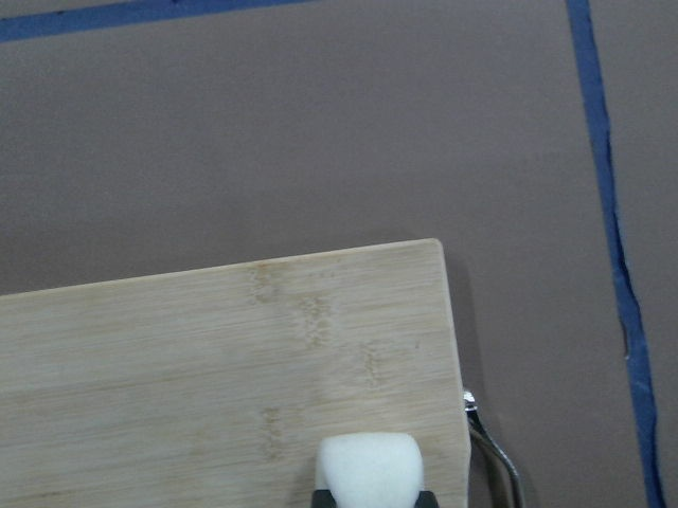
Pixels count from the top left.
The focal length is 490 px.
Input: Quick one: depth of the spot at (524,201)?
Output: 0.200 meters, roughly.
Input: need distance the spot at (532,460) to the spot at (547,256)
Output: They're about 0.081 meters apart.
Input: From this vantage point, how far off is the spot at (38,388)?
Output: Roughly 0.177 meters from the viewpoint.
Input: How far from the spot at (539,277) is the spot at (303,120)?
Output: That's roughly 0.115 meters.
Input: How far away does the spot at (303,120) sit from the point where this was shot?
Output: Looks like 0.200 meters.
